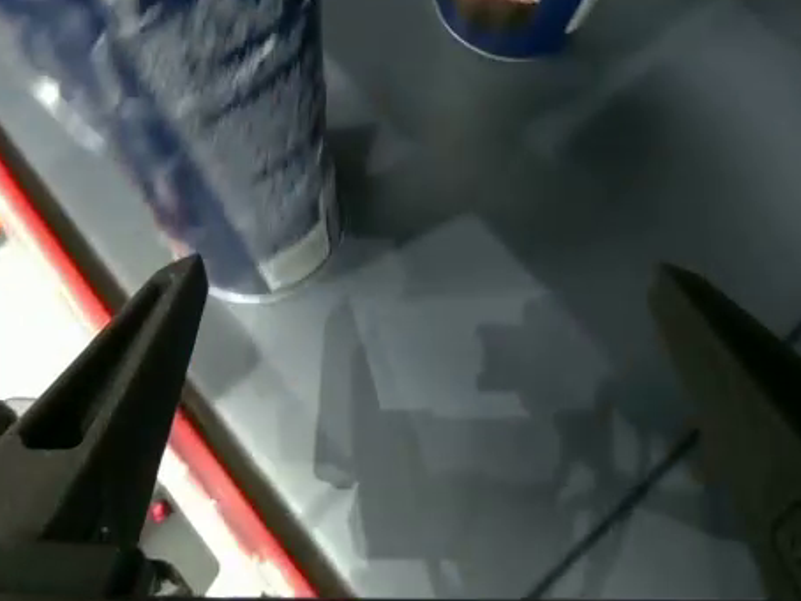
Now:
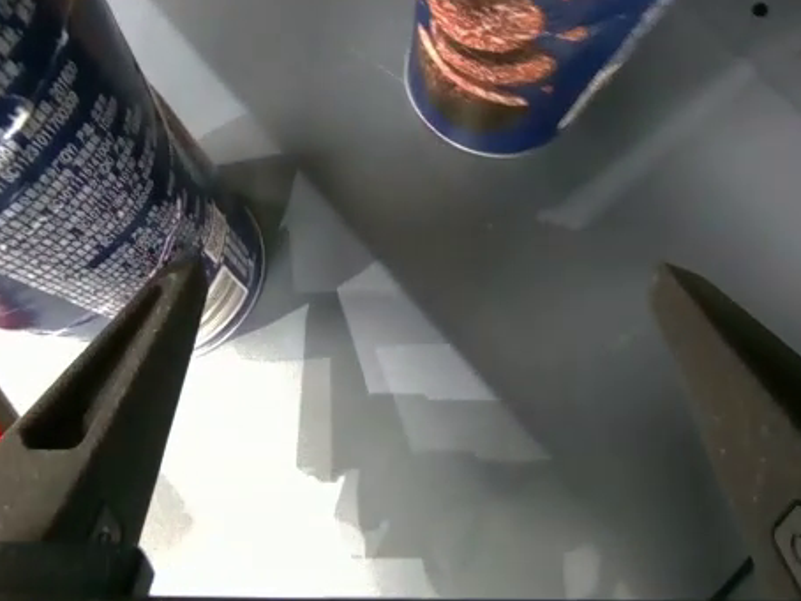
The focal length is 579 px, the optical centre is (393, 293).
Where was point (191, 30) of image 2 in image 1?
hidden
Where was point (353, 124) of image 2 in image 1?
[413, 99]
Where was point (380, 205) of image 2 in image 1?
[437, 166]
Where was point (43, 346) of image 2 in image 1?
hidden
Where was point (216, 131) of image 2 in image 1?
hidden
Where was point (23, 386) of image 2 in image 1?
hidden
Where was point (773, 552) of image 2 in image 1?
on the gripper
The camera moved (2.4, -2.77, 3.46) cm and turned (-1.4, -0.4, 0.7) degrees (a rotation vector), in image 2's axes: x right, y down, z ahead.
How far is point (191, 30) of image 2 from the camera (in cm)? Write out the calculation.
Match in image 1: hidden, so can't triangulate
Estimated depth ≈ 22.7 cm
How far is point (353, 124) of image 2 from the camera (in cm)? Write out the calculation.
Match in image 1: (413, 99)
Lens distortion: small
Corrected for the turn = (413, 99) rotated by (1.4, 0.4, -0.7) degrees = (415, 83)
Shift in x = 415 - 353 = 62 px
Pixels from centre = 415 - 393 = 22 px
Depth = (focal length × move right - pixels from centre × move ahead) / shift = (579 × 2.4 - 22 × 3.46) / 62 = (1389.6 - 76.12) / 62 = 1313.48 / 62 = 21.2 cm
